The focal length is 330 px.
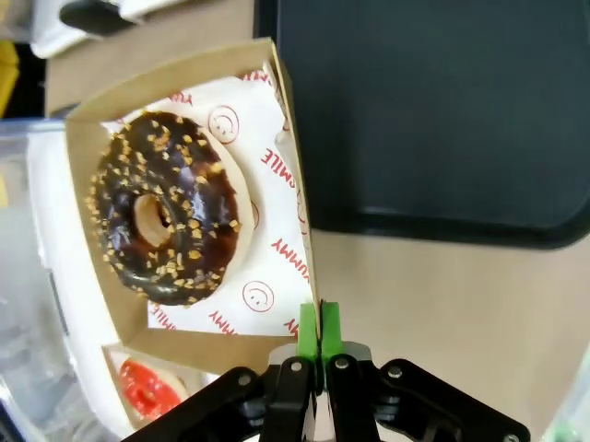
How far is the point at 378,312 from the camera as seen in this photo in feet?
0.803

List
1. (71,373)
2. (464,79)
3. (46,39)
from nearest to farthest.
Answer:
(464,79) < (46,39) < (71,373)

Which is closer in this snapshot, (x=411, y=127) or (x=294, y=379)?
(x=294, y=379)

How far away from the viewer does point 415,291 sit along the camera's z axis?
0.762 ft

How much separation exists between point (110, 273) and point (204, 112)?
0.104 metres

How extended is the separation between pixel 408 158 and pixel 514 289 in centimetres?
12.7

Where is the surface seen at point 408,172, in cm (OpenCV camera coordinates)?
(7.7, -3.6, 21.5)

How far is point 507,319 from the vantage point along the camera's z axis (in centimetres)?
21.4

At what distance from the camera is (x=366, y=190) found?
0.744ft

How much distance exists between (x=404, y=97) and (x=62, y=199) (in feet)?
1.220

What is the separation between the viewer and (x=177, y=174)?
0.396 ft

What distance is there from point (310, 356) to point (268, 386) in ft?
0.061

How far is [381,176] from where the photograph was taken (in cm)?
22.2

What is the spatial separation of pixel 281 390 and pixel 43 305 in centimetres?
41.9

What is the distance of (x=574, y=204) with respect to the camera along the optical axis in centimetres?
18.0

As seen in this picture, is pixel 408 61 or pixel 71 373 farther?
pixel 71 373

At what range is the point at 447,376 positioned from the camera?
23.9cm

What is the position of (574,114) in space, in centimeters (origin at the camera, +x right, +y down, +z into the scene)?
(19.8, -7.9, 16.6)

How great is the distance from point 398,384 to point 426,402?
0.035ft

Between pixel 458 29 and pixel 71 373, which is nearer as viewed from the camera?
pixel 458 29

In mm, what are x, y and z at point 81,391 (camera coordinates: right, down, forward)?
(-326, 254, 393)

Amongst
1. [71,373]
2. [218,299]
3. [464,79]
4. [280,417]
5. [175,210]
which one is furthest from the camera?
[71,373]

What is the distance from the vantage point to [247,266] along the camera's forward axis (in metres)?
0.157
